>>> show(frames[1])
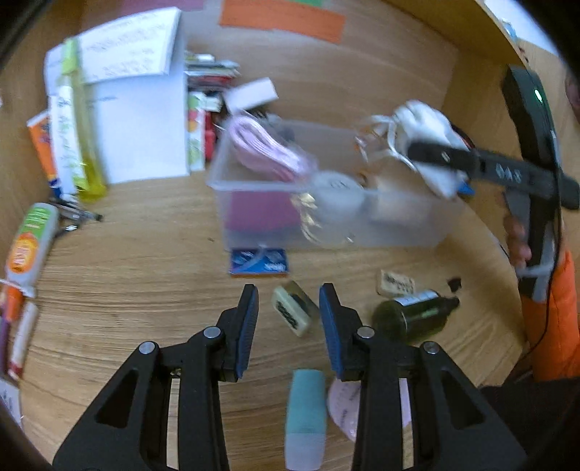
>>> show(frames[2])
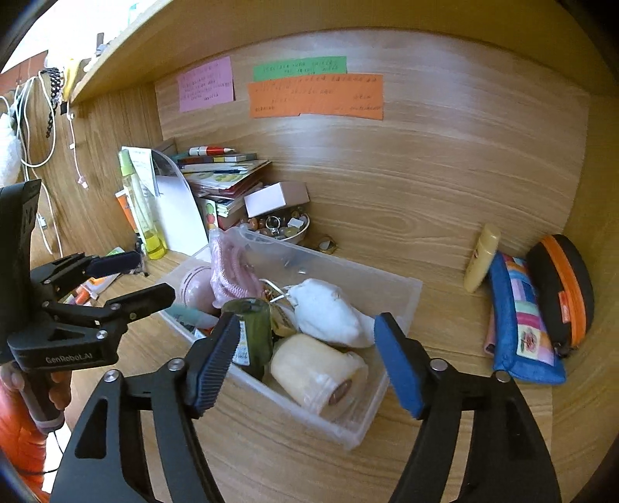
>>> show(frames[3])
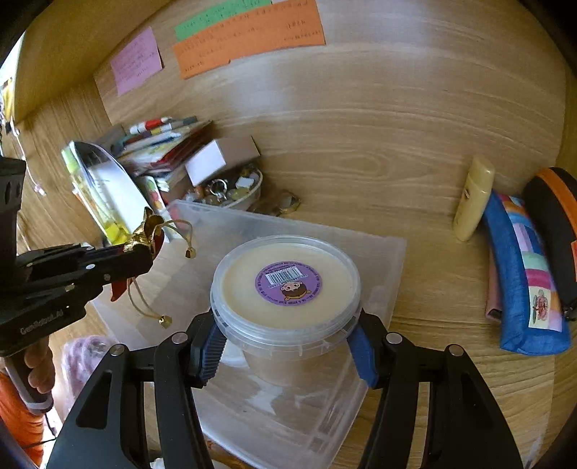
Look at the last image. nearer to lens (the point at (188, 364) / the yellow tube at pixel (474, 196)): the point at (188, 364)
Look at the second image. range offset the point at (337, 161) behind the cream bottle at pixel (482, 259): 0.072 m
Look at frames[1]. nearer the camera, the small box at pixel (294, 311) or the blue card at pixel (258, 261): the small box
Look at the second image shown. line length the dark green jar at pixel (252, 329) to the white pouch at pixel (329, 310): 0.065 m
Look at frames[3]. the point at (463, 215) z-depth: 0.198 m
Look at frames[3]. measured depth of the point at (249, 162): 0.292 m
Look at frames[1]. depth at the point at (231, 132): 0.212 m
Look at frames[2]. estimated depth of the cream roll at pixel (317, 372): 0.167 m
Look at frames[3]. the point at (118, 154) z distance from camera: 0.272 m
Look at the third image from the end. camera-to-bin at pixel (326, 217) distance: 0.181 m
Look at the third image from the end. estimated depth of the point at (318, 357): 0.141 m
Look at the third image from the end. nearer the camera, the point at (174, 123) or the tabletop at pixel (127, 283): the tabletop at pixel (127, 283)
